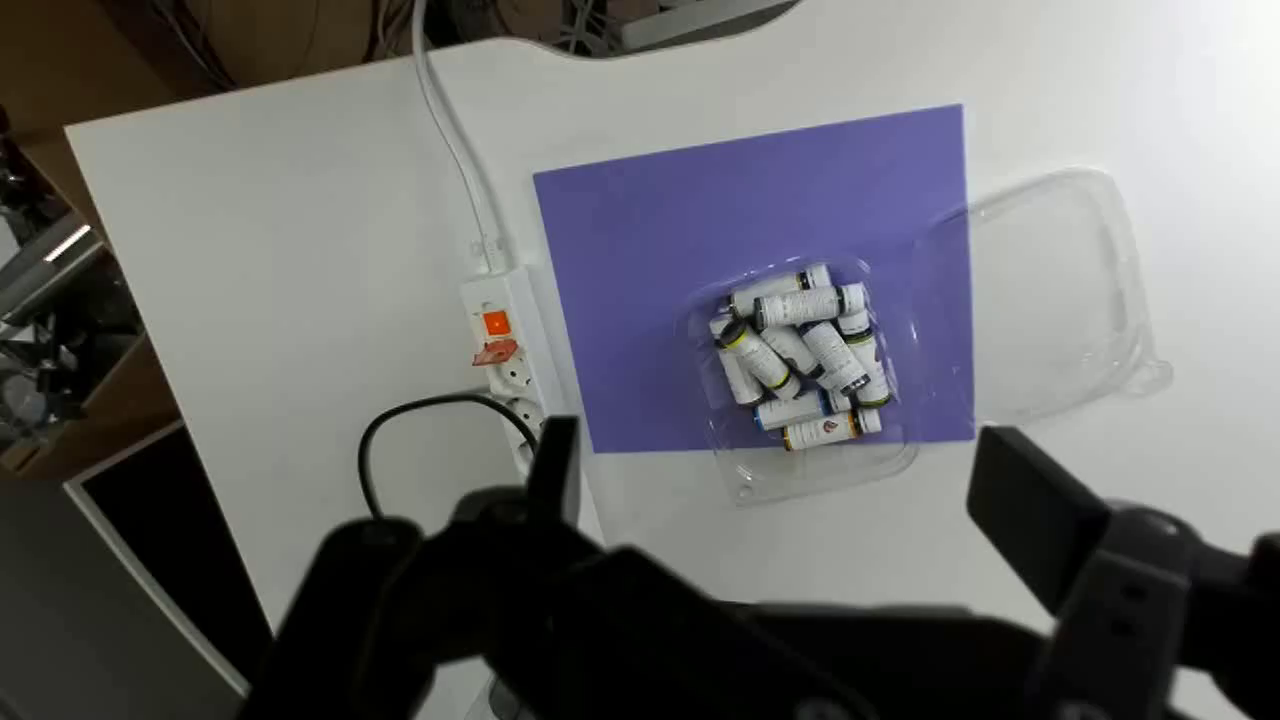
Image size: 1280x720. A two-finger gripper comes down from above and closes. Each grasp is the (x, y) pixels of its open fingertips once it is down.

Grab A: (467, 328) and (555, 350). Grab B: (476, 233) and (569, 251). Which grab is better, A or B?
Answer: A

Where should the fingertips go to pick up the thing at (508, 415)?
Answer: [[468, 341], [561, 359]]

